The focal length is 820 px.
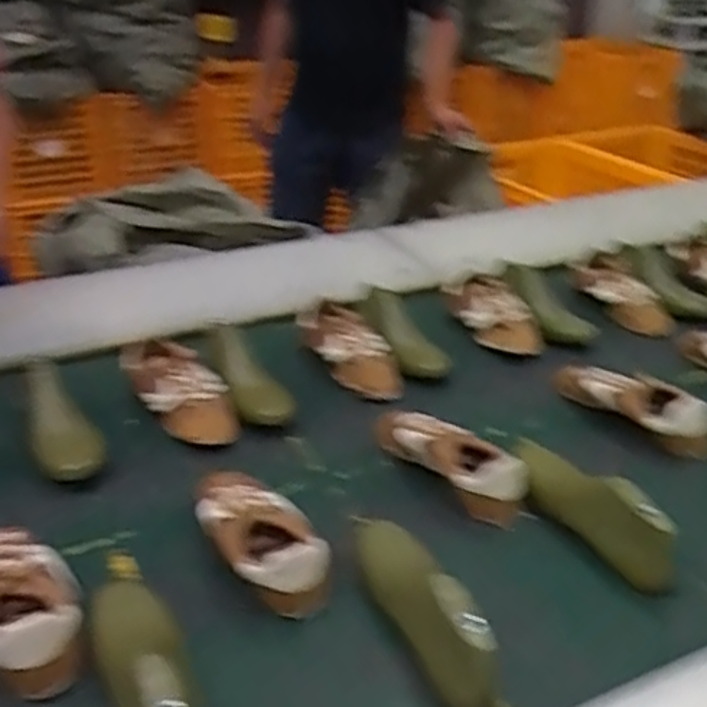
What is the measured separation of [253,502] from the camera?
86.8cm

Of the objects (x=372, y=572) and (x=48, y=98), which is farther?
(x=48, y=98)

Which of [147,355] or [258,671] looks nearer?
[258,671]

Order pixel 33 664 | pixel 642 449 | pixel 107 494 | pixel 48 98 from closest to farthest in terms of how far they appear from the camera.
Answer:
pixel 33 664
pixel 107 494
pixel 642 449
pixel 48 98

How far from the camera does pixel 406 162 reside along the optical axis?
85.31 inches

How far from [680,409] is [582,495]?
229mm

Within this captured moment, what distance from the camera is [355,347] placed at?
48.22 inches

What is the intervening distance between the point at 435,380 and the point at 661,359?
39.7 cm

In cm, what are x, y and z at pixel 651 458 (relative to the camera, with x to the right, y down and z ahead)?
(39.1, 13.7, 108.5)

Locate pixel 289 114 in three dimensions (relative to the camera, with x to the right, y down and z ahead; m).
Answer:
(-0.201, -0.746, 2.575)

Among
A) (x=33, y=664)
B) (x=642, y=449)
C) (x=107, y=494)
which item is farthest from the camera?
(x=642, y=449)

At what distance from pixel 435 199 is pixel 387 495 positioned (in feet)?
4.84

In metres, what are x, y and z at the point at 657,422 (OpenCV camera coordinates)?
(0.384, 0.087, 1.044)

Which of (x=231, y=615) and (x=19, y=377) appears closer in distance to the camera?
(x=231, y=615)

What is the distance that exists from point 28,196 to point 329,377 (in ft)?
6.28

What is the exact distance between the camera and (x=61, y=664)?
718 mm

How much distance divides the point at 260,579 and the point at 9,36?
2.36 m

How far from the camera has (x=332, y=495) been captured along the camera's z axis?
1012mm

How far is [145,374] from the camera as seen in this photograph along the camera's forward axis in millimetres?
1115

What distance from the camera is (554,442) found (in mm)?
1095

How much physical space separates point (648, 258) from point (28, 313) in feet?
3.62

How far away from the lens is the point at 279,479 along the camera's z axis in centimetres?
106.6

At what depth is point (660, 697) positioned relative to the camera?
65.7cm
